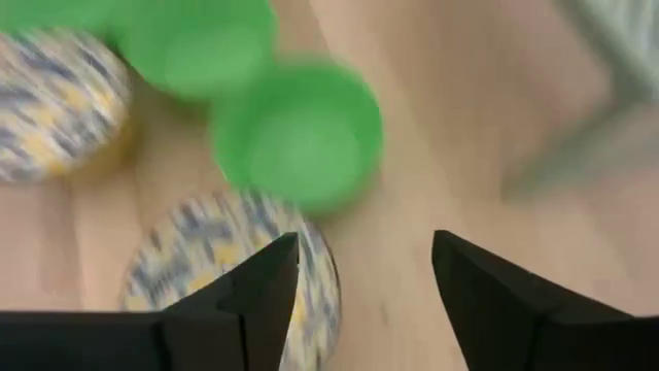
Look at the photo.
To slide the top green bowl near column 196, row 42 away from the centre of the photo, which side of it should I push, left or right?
right
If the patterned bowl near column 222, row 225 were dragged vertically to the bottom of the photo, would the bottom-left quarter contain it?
yes
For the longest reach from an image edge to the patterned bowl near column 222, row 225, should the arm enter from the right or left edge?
right
